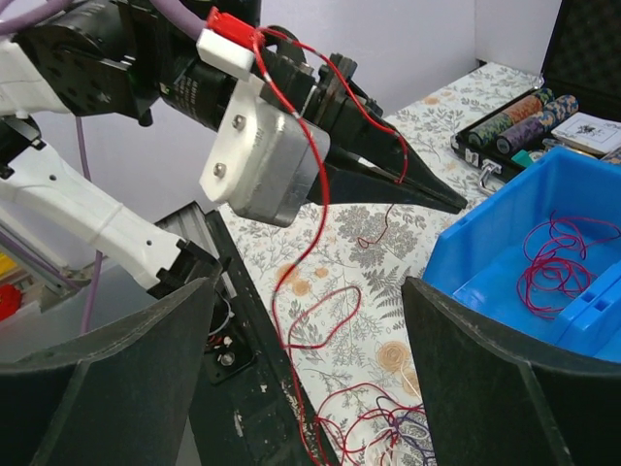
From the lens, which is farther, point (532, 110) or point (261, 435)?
point (532, 110)

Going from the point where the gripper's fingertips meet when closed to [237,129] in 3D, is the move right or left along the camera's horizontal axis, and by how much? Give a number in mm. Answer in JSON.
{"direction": "left", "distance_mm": 27}

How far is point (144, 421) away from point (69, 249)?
0.771 m

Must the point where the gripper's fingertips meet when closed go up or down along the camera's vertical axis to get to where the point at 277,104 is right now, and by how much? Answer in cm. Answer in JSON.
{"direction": "up", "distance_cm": 6.6}

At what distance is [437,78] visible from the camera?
0.903 m

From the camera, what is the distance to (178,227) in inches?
30.58

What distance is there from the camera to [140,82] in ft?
0.757

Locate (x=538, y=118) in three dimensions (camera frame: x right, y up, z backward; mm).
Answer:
(373, 194, -620)

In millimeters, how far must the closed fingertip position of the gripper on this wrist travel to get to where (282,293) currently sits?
437

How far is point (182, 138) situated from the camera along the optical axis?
28.37 inches

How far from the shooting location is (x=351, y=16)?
730 mm

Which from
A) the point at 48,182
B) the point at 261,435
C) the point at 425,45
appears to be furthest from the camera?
the point at 425,45

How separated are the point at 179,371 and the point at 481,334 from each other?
8.2 centimetres

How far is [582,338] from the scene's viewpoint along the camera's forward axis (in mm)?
321

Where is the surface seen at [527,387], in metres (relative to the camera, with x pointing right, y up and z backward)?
(0.036, -0.025, -0.062)

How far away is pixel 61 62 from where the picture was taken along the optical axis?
0.230m

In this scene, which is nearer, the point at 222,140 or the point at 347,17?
the point at 222,140

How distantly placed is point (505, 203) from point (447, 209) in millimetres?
246

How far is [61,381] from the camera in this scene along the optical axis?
59 mm

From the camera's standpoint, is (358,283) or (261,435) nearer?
(261,435)

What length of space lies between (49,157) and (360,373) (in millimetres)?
429

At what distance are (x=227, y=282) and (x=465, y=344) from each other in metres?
0.574

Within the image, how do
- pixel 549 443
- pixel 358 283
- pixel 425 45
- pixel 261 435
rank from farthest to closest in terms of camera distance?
1. pixel 425 45
2. pixel 358 283
3. pixel 261 435
4. pixel 549 443

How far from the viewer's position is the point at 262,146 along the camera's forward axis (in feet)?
0.443

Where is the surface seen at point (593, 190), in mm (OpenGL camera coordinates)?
(336, 55, -448)

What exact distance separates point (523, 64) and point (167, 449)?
957mm

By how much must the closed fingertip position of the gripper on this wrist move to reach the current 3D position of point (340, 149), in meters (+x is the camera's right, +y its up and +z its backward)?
(0.017, 0.065, -0.054)
